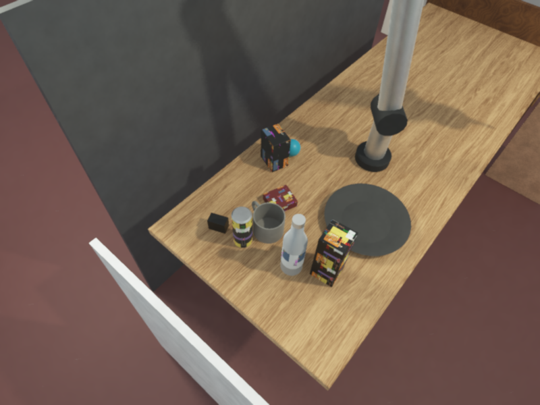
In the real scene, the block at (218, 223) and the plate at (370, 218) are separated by 0.45 m, point to point.
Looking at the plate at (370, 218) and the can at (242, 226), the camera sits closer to the can.
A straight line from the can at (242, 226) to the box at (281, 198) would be 0.21 m long.
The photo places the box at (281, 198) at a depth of 1.16 m.
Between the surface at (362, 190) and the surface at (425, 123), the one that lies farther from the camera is the surface at (425, 123).
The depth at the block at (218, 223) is 1.08 m.
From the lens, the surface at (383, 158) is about 1.25 m away.
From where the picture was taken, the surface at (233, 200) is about 1.18 m away.
